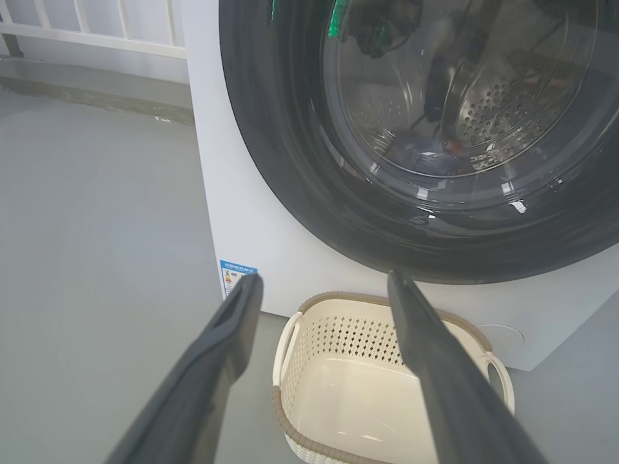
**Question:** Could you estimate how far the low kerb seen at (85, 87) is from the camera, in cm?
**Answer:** 110.7 cm.

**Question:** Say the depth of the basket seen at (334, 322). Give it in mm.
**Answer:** 513 mm.

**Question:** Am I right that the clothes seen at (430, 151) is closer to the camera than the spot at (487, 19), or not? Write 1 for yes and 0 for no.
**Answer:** 0

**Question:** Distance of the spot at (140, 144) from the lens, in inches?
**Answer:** 39.9 in.

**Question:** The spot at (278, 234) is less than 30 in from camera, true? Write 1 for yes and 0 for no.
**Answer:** 1

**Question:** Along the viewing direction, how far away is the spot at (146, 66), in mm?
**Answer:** 1167 mm.

